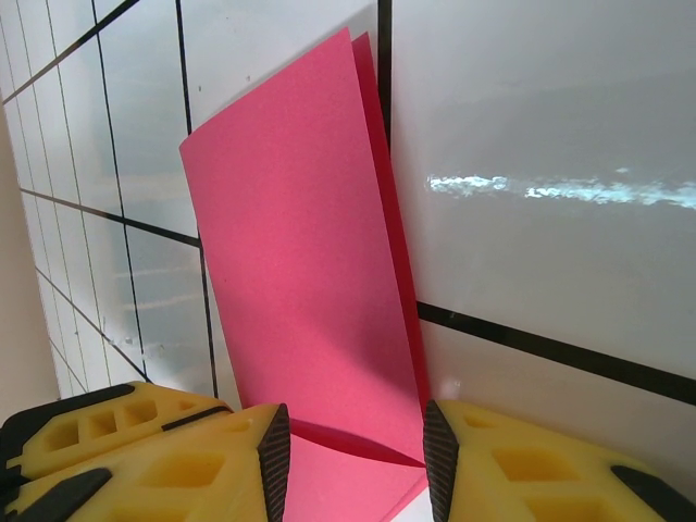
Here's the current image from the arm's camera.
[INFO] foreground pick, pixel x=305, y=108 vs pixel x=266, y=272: Pixel x=305, y=108.
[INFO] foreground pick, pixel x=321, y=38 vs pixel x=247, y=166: Pixel x=321, y=38.
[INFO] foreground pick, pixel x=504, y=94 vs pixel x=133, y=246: Pixel x=504, y=94.
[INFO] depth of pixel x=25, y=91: 39.4 centimetres.
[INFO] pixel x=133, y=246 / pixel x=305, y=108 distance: 17.3 centimetres.
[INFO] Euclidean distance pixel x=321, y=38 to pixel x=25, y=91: 42.5 centimetres.
